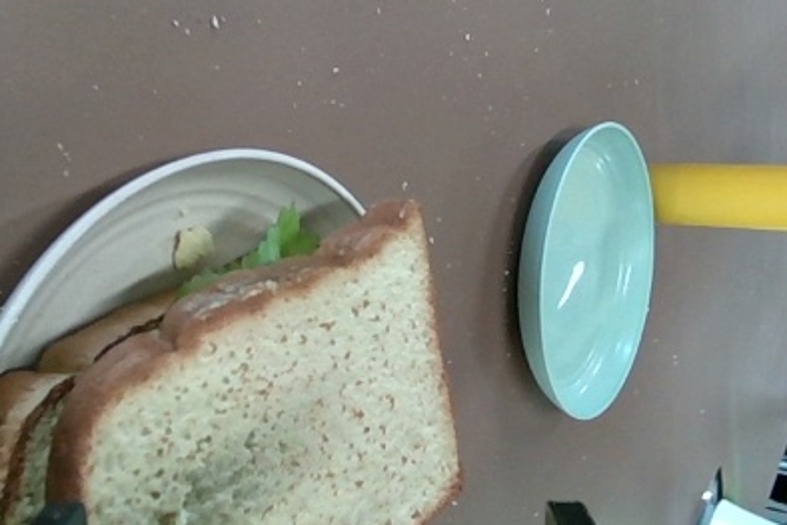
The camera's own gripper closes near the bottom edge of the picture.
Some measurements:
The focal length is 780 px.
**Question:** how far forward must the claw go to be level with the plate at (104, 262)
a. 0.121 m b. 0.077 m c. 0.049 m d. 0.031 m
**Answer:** b

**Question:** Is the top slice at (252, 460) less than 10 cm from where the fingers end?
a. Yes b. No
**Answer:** a

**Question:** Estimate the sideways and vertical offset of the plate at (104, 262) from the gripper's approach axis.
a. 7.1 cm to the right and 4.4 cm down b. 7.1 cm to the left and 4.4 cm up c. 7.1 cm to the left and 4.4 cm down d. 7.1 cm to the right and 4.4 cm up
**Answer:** b

